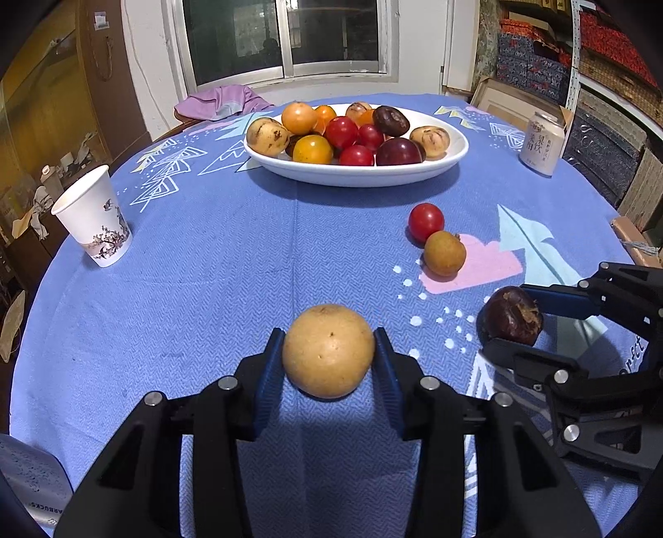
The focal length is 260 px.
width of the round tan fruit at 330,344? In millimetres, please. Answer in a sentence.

That'd be about 38 mm.

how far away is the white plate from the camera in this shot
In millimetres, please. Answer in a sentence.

It's roughly 187 mm from the lens.

